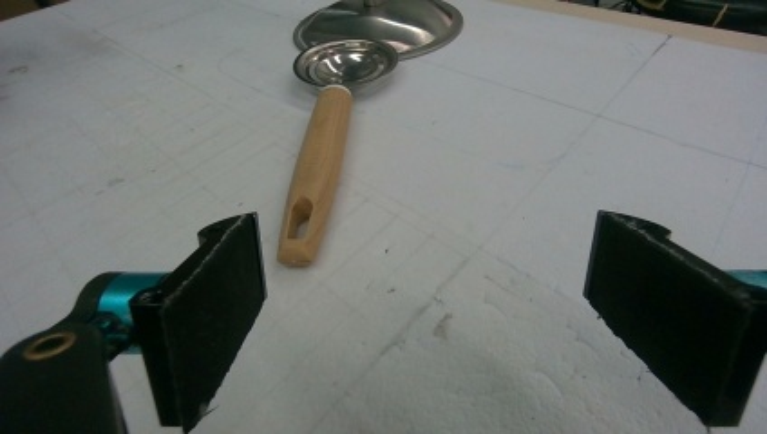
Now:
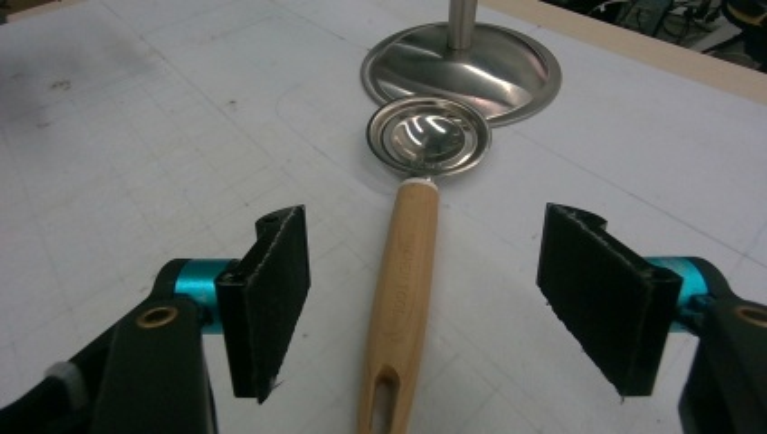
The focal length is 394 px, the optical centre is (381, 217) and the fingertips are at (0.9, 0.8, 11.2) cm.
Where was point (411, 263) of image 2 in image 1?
[324, 133]
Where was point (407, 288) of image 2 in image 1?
[320, 150]
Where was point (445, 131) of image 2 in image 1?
[360, 60]
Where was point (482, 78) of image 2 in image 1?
[392, 26]
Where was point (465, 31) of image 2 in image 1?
out of view
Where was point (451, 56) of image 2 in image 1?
[367, 12]
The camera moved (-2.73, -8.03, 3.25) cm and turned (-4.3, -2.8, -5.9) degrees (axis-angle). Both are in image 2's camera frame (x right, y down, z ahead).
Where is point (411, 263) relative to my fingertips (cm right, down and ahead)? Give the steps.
In image 1: (324, 133)
Lens distortion: small
With the camera's turn undone = (324, 133) rotated by (4.3, 2.8, 5.9) degrees = (353, 98)
Parallax in y = 98 − 263 = -165 px
Pixels from centre = 98 − 217 = -119 px
Depth = (focal length × move down − pixels from centre × move ahead) / parallax = (394 × (-8.03) − (-119) × 3.25) / (-165) = (-3163.82 − (-386.75)) / (-165) = -2777.07 / (-165) = 16.8 cm
Right of the camera = (x − centre x) × depth / focal length = (411 − 381) × 16.8 / 394 = 1.3 cm
Down from the camera = (y − centre y) × depth / focal length = (263 − 217) × 16.8 / 394 = 2.0 cm
Offset = (right, down, depth) − fingertips = (1.3, 2.0, 16.8) − (0.9, 0.8, 11.2) = (0.4, 1.2, 5.6) cm
Between the fingers? no
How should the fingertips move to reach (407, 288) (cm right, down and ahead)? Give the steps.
In image 1: (320, 150)
Lens distortion: small
With the camera's turn undone = (320, 150) rotated by (4.3, 2.8, 5.9) degrees = (348, 115)
Parallax in y = 115 − 288 = -173 px
Pixels from centre = 115 − 217 = -102 px
Depth = (focal length × move down − pixels from centre × move ahead) / parallax = (394 × (-8.03) − (-102) × 3.25) / (-173) = (-3163.82 − (-331.5)) / (-173) = -2832.32 / (-173) = 16.4 cm
Right of the camera = (x − centre x) × depth / focal length = (407 − 381) × 16.4 / 394 = 1.1 cm
Down from the camera = (y − centre y) × depth / focal length = (288 − 217) × 16.4 / 394 = 3.0 cm
Offset = (right, down, depth) − fingertips = (1.1, 3.0, 16.4) − (0.9, 0.8, 11.2) = (0.2, 2.2, 5.2) cm
Between the fingers? no
